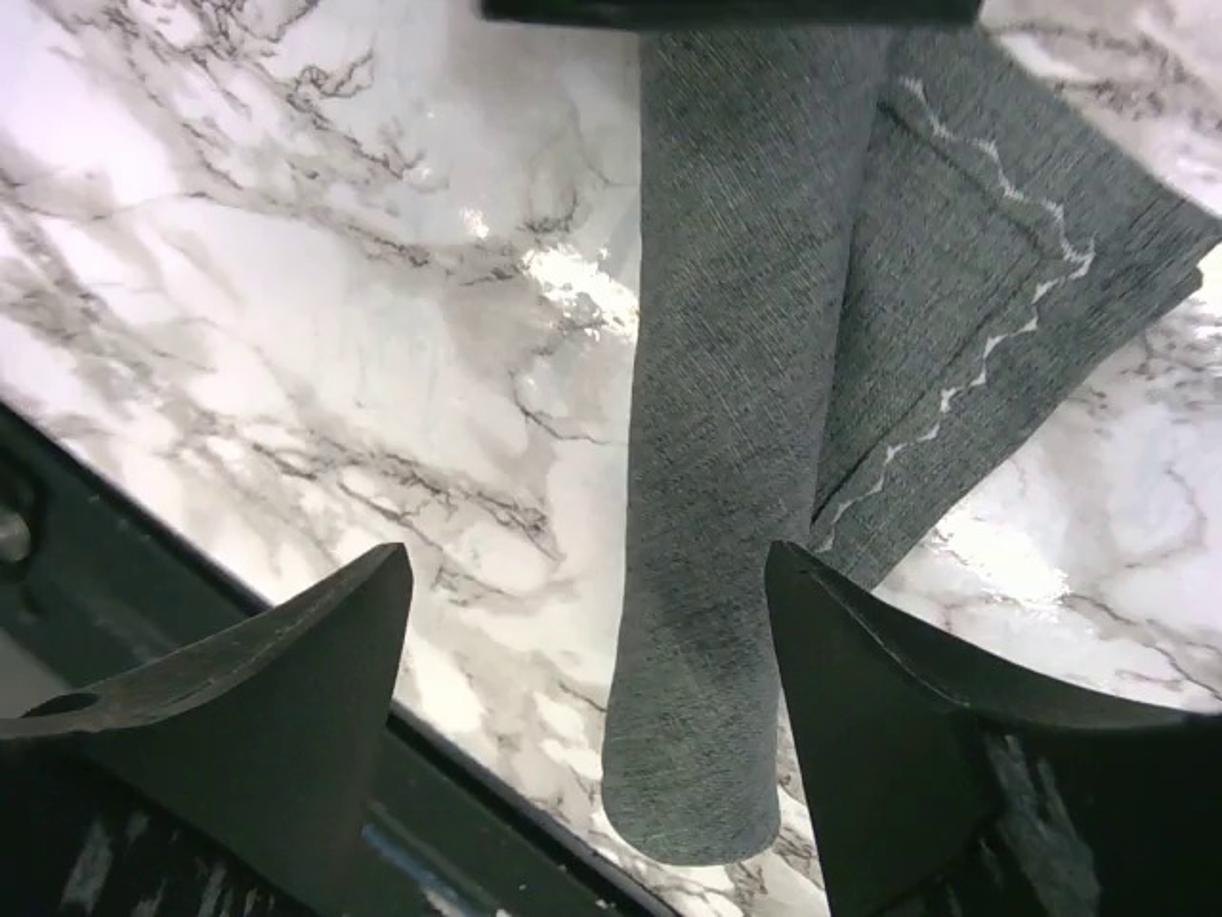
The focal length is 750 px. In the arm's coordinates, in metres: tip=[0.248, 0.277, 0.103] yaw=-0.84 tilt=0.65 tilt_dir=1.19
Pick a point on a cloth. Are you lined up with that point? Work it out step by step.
Cloth: at (898, 249)
Going straight down, the gripper lands at: (647, 490)
Error right in the image ≈ 0.056 m
Error up in the image ≈ 0.057 m
Image right, in the arm's axes = (cos(yaw), sin(yaw)) = (cos(-0.84), sin(-0.84)) = (0.667, -0.745)
Image up, in the arm's axes = (-sin(yaw), cos(yaw)) = (0.745, 0.667)
Move = error right * image right + error up * image up = 0.056 * (0.667, -0.745) + 0.057 * (0.745, 0.667) = (0.080, -0.004) m
Target = tip + move = (0.248, 0.277) + (0.080, -0.004) = (0.328, 0.273) m
Length of the move = sqrt(0.080^2 + (-0.004)^2) = 0.080 m
Lined up (within 0.02 m)? 0.080 >= 0.02, so no
